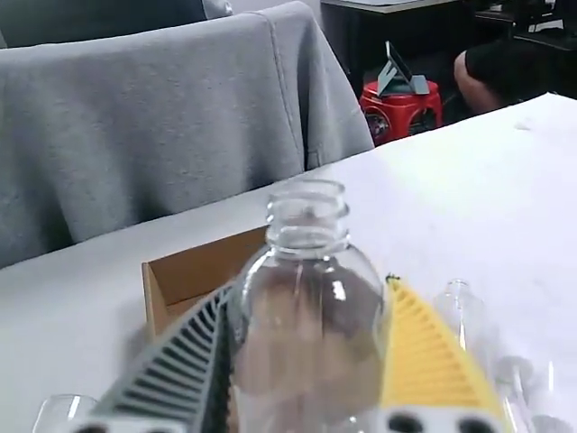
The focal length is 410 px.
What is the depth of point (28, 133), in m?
0.377
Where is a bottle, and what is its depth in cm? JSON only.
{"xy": [307, 304], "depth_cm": 9.7}
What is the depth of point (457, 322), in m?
0.309
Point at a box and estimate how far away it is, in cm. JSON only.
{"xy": [178, 279], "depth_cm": 33.5}
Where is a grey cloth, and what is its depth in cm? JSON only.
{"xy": [129, 130], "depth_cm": 40.5}
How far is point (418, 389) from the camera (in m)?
0.081
